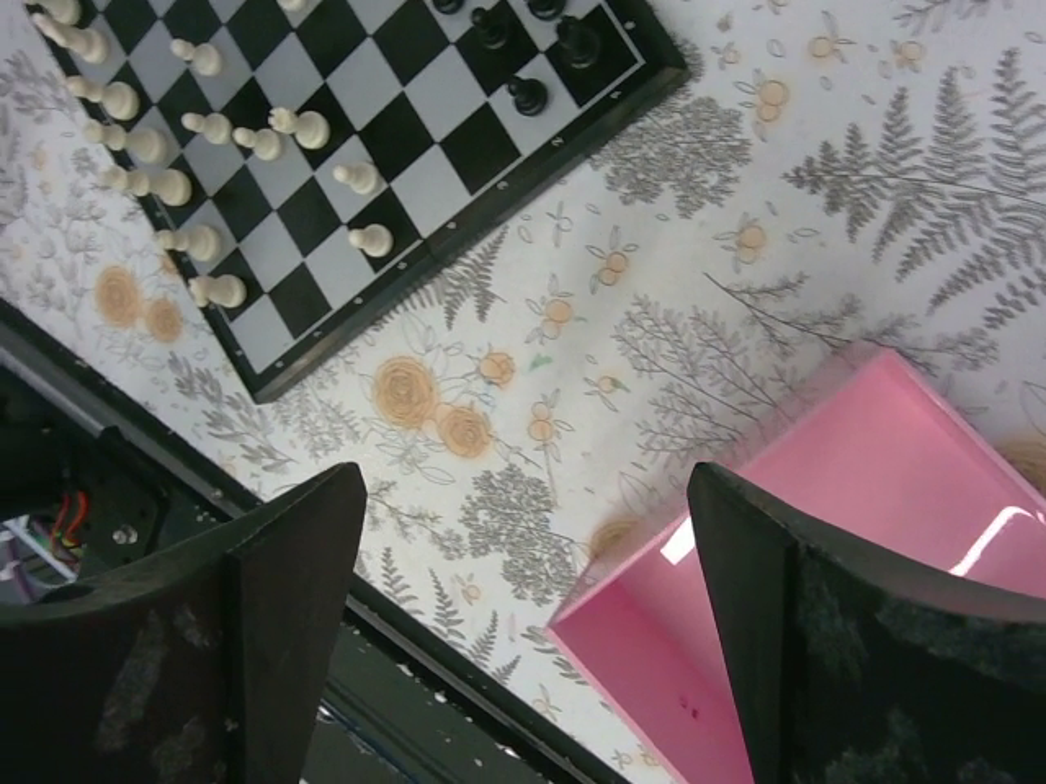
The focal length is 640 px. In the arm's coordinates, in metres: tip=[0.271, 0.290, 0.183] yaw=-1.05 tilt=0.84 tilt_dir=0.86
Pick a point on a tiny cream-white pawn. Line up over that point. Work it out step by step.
Tiny cream-white pawn: at (362, 175)
Spot straight below the gripper: (647, 407)
Offset right in the picture ≈ -0.133 m
Offset up in the picture ≈ 0.113 m
Picture right, in the arm's axes = (cos(yaw), sin(yaw)) = (cos(-1.05), sin(-1.05)) = (0.498, -0.867)
Picture up, in the arm's axes = (-sin(yaw), cos(yaw)) = (0.867, 0.498)
Move = offset right × picture right + offset up × picture up = -0.133 × (0.498, -0.867) + 0.113 × (0.867, 0.498) = (0.032, 0.172) m
Target = tip + move = (0.271, 0.290) + (0.032, 0.172) = (0.303, 0.462) m
Length of the move = √(0.032² + 0.172²) = 0.175 m
Lined up to begin with (within 0.02 m)? 0.175 ≥ 0.02, so no
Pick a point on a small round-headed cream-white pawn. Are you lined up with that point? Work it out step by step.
Small round-headed cream-white pawn: at (201, 240)
Spot straight below the gripper: (647, 407)
Offset right in the picture ≈ -0.238 m
Offset up in the picture ≈ 0.088 m
Picture right, in the arm's axes = (cos(yaw), sin(yaw)) = (cos(-1.05), sin(-1.05)) = (0.498, -0.867)
Picture up, in the arm's axes = (-sin(yaw), cos(yaw)) = (0.867, 0.498)
Move = offset right × picture right + offset up × picture up = -0.238 × (0.498, -0.867) + 0.088 × (0.867, 0.498) = (-0.042, 0.250) m
Target = tip + move = (0.271, 0.290) + (-0.042, 0.250) = (0.229, 0.540) m
Length of the move = √((-0.042)² + 0.250²) = 0.254 m
Lined up (within 0.02 m)? 0.254 ≥ 0.02, so no
